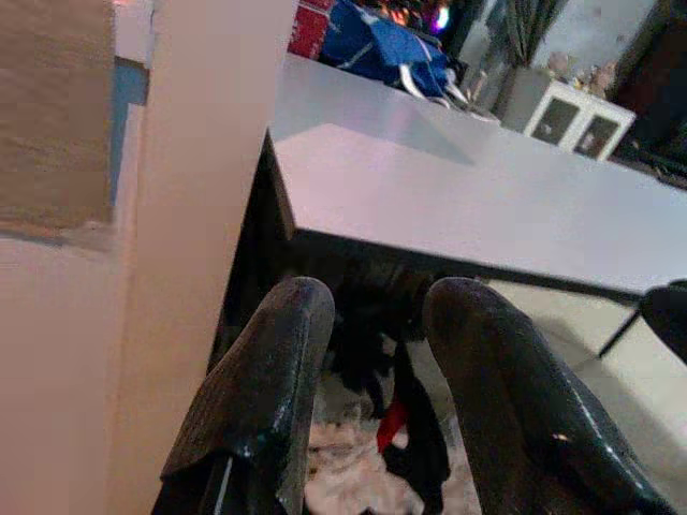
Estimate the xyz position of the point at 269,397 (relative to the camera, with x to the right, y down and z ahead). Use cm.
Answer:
(-1.1, 2.0, 6.1)

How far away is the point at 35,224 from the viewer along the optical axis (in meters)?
0.353

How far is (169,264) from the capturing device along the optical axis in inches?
15.96

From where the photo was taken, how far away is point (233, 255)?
0.414m

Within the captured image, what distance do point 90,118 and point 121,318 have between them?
208 millimetres

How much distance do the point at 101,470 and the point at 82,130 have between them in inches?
19.60

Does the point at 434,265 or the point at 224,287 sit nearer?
the point at 434,265

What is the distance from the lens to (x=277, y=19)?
300 millimetres

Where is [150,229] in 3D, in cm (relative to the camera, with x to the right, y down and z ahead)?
(-16.9, -2.4, 37.8)

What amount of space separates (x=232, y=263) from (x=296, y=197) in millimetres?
138

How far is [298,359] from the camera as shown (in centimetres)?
6.9

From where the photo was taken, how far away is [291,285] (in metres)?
0.093

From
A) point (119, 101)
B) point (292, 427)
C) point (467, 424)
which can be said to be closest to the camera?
point (292, 427)

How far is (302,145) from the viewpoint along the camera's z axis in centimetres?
41.5

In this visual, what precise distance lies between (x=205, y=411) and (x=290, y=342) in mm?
16

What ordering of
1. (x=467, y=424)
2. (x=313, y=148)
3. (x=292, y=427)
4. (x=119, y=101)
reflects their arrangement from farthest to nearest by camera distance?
(x=313, y=148) > (x=119, y=101) > (x=467, y=424) > (x=292, y=427)

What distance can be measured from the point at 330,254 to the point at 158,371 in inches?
12.06

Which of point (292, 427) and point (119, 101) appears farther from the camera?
point (119, 101)

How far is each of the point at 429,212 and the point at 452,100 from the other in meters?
0.848

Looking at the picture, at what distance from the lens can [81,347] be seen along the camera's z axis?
449mm

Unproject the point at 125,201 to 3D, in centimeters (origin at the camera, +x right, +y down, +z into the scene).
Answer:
(-18.1, -4.6, 35.7)

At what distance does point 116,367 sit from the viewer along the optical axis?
476 mm
